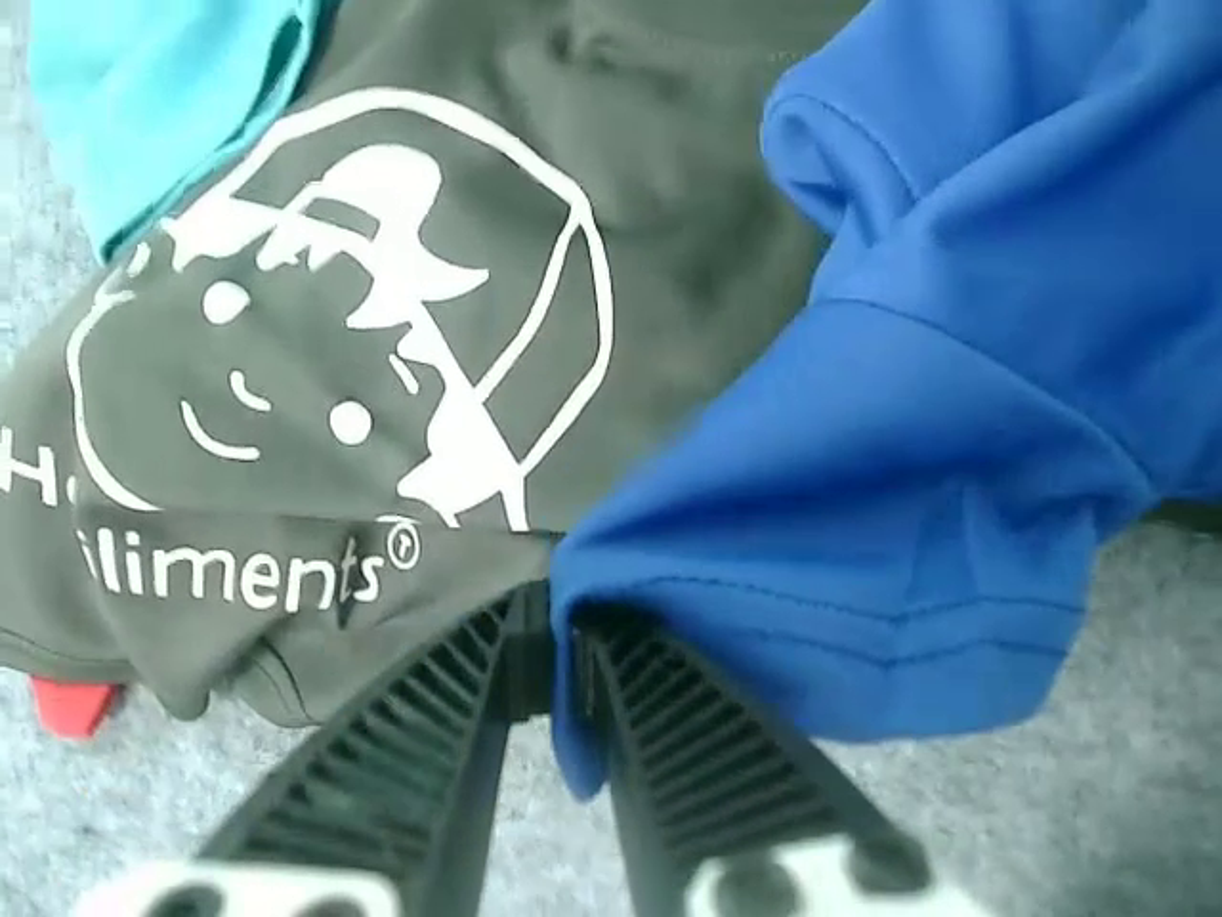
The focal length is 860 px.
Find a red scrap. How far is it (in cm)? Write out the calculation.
Pixel: (77, 703)
Edges: (71, 740), (76, 683)
Size in the image = sqrt((76 - 71)^2 + (740 - 683)^2) = 57 px
Actual size: about 1.9 cm
Distance = focal length * actual size / size in the image = 860 * 1.9 / 57 = 28.7 cm
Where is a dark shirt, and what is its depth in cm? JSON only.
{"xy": [384, 289], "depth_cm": 19.5}
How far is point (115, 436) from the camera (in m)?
0.193
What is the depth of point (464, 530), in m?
0.210
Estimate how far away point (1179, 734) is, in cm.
18.1
